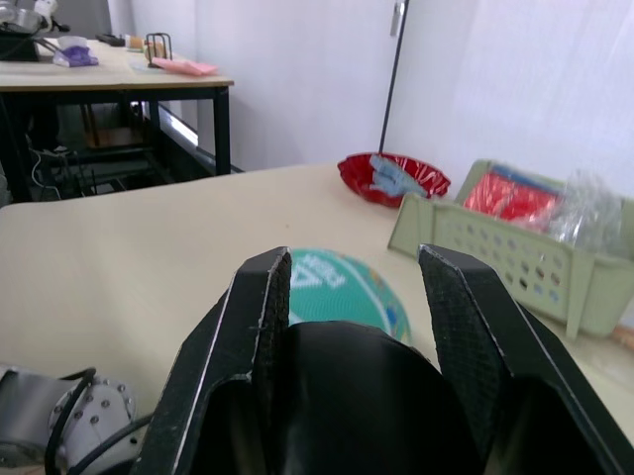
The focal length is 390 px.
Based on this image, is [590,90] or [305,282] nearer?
[305,282]

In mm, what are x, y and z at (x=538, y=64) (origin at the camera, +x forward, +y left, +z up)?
(757, -437, 338)

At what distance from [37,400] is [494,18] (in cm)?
98.2

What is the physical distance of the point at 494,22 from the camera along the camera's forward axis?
813mm

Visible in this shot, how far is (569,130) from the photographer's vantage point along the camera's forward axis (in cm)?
73.2

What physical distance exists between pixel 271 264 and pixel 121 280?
51.1 cm

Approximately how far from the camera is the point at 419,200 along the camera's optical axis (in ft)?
1.829

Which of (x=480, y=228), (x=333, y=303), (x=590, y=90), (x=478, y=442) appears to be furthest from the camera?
(x=590, y=90)

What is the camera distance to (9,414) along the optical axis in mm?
266

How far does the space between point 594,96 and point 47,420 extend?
35.40 inches

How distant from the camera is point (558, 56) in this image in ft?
2.386

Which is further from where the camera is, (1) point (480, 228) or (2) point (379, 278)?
(1) point (480, 228)

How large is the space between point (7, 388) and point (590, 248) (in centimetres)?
61.9

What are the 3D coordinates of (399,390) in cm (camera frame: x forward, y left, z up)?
(6.9, -1.5, -2.8)

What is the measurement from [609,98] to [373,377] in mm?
833

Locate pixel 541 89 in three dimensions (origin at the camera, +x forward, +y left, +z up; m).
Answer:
(0.761, -0.445, 0.290)

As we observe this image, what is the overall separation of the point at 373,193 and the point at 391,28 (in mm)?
579

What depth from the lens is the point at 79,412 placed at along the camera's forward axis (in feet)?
0.890

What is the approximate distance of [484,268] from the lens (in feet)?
0.245

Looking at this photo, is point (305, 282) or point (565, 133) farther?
point (565, 133)

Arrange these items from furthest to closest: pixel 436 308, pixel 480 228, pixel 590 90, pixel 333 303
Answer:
pixel 590 90, pixel 480 228, pixel 333 303, pixel 436 308

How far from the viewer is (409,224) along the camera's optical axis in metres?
0.586

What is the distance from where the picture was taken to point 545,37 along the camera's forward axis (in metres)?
0.740
